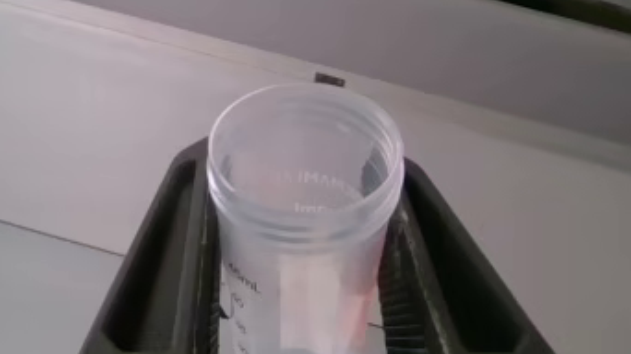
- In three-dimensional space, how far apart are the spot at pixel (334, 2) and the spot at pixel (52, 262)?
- about 68.2 cm
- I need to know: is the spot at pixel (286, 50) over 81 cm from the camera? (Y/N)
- Y
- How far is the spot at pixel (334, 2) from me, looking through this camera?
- about 105.5 cm
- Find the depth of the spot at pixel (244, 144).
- about 11.6 cm
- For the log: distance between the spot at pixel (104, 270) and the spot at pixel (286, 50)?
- about 51.4 cm
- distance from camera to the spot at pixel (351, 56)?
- about 108.4 cm
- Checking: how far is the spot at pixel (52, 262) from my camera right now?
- about 102.2 cm
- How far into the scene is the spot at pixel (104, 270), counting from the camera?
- about 103.0 cm
